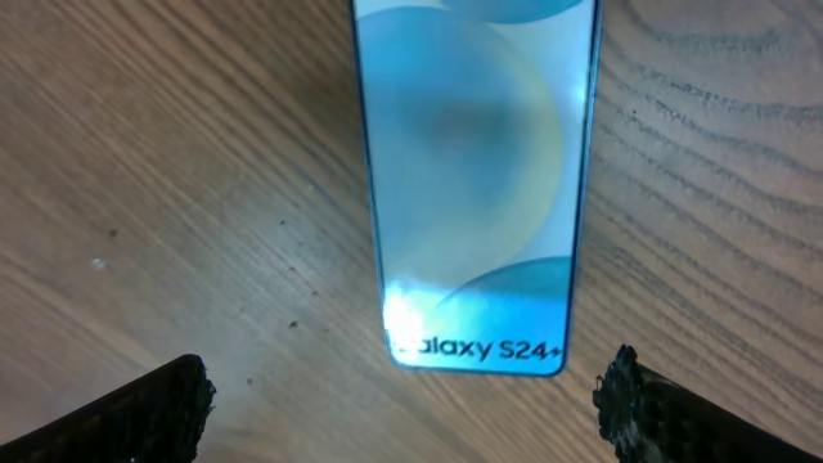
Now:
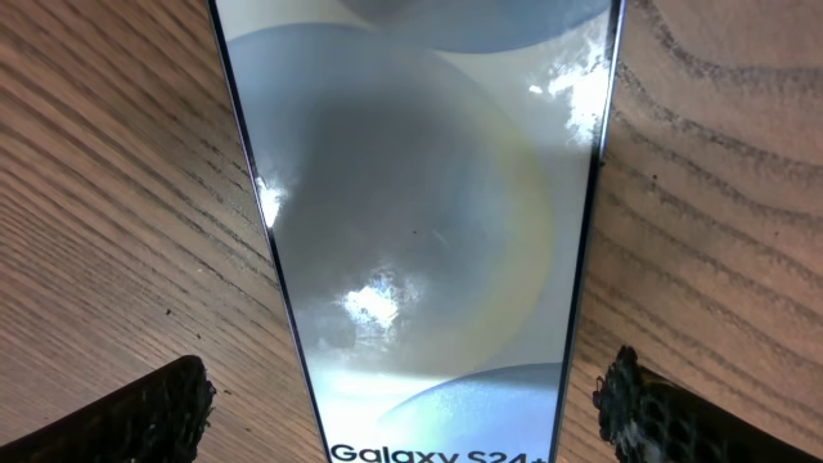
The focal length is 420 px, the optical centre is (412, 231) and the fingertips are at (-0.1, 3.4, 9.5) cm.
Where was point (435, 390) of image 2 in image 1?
[474, 283]
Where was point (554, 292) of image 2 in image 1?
[564, 197]
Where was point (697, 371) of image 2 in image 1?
[678, 275]
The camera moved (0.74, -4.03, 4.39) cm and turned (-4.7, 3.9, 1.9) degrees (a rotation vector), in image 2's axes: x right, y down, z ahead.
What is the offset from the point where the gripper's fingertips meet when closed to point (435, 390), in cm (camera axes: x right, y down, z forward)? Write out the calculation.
Same point in image 1: (474, 283)
Lens distortion: small
Corrected for the turn = (474, 283) rotated by (4.7, -3.9, -1.9) degrees = (446, 246)
Disparity in y = 246 - 390 = -144 px
Pixels from centre = 246 - 231 = 15 px
Depth = (focal length * move down - pixels from centre * move ahead) / disparity = (420 * (-4.03) - 15 * 4.39) / (-144) = (-1692.6 - 65.85) / (-144) = -1758.45 / (-144) = 12.2 cm
Right of the camera = (x - centre x) * depth / focal length = (435 - 412) * 12.2 / 420 = 0.7 cm
Down from the camera = (y - centre y) * depth / focal length = (390 - 231) * 12.2 / 420 = 4.6 cm
From the fingertips = (right, down, depth) - fingertips = (0.7, 4.6, 12.2) - (-0.1, 3.4, 9.5) = (0.8, 1.2, 2.7) cm
Between the fingers? no
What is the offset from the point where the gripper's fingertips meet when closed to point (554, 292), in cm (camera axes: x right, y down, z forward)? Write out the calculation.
Same point in image 1: (564, 197)
Lens distortion: small
Corrected for the turn = (564, 197) rotated by (4.7, -3.9, -1.9) degrees = (532, 159)
Disparity in y = 159 - 292 = -133 px
Pixels from centre = 159 - 231 = -72 px
Depth = (focal length * move down - pixels from centre * move ahead) / disparity = (420 * (-4.03) - (-72) * 4.39) / (-133) = (-1692.6 - (-316.08)) / (-133) = -1376.52 / (-133) = 10.3 cm
Right of the camera = (x - centre x) * depth / focal length = (554 - 412) * 10.3 / 420 = 3.5 cm
Down from the camera = (y - centre y) * depth / focal length = (292 - 231) * 10.3 / 420 = 1.5 cm
From the fingertips = (right, down, depth) - fingertips = (3.5, 1.5, 10.3) - (-0.1, 3.4, 9.5) = (3.6, -1.9, 0.8) cm
Between the fingers? no
